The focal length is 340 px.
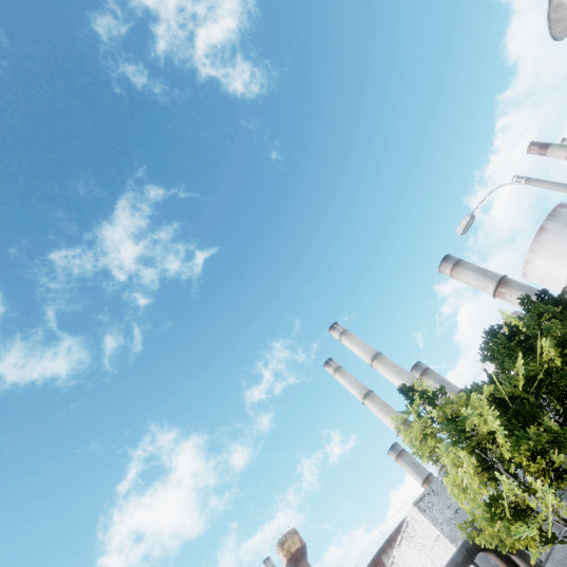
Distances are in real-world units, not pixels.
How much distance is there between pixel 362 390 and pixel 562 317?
111ft

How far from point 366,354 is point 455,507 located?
1121 inches

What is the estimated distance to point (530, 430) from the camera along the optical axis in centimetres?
1271

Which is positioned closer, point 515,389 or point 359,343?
point 515,389

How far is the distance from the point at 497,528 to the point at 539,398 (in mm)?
5234

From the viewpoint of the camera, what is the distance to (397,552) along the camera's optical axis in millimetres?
19447

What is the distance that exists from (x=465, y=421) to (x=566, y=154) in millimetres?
90205

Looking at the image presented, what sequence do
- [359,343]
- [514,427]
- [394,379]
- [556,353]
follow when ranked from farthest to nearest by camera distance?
1. [359,343]
2. [394,379]
3. [556,353]
4. [514,427]

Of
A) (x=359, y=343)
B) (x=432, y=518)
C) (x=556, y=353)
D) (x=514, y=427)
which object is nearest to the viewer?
(x=514, y=427)

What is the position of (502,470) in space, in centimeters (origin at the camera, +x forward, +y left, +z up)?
(1275, -856, -713)

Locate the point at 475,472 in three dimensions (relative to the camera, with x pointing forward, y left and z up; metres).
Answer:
(13.49, -7.95, -7.60)

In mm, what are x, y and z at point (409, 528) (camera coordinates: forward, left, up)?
(18133, -6958, -13011)

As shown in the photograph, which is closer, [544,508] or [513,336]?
[544,508]

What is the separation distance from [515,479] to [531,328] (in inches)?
332

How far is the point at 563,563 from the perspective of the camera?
50.3ft

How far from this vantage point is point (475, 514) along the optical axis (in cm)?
1293

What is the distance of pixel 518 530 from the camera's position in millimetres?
10560

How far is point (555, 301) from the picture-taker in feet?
61.4

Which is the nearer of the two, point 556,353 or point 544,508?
point 544,508

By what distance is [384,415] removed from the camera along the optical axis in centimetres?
4549

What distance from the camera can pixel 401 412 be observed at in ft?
49.1

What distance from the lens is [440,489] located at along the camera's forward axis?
59.6 ft

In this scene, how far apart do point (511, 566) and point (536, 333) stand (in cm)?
1036
